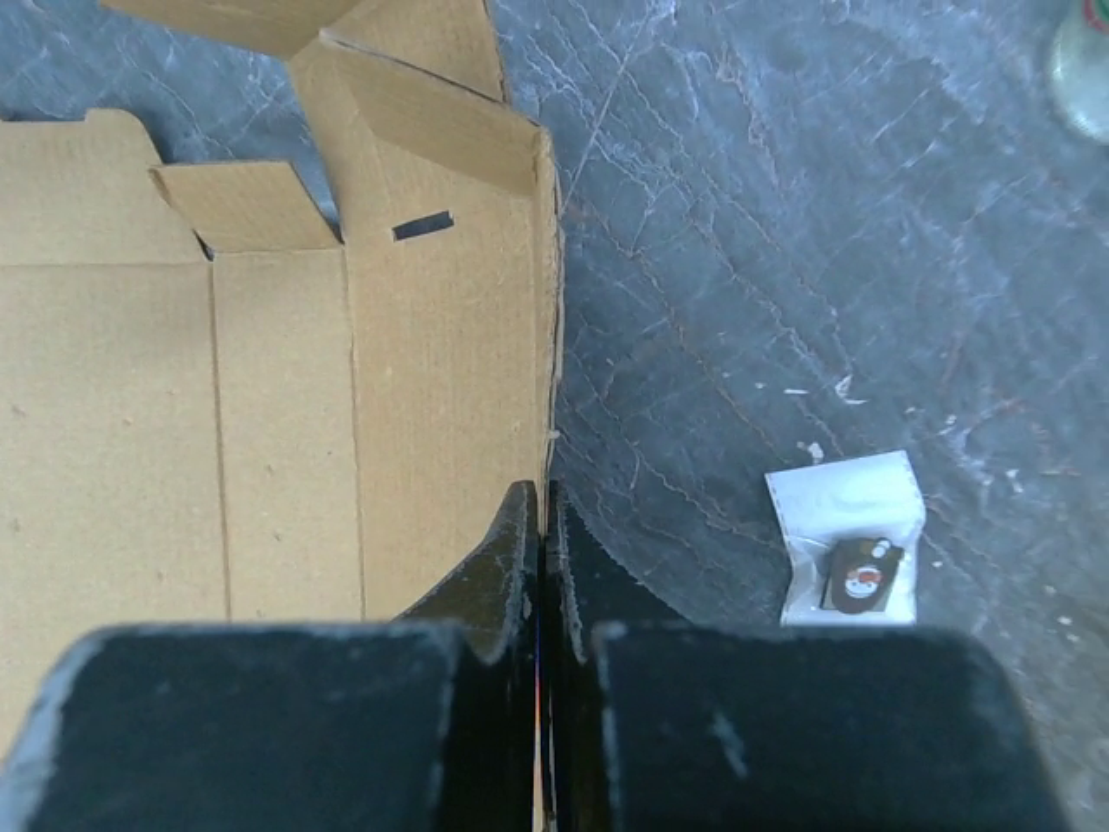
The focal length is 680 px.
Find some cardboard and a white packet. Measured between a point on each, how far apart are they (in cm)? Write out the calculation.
Cardboard: pixel (271, 420), depth ≈ 22.0 cm
White packet: pixel (829, 503), depth ≈ 23.5 cm
Offset in the image plane ≈ 19.0 cm
Depth offset = 23.5 - 22.0 = 1.5 cm
Distance = √(offset in the image plane² + depth offset²) = √(19.0² + 1.5²) = 19.1 cm
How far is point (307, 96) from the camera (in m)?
0.210
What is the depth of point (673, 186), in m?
0.232
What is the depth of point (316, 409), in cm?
21.9
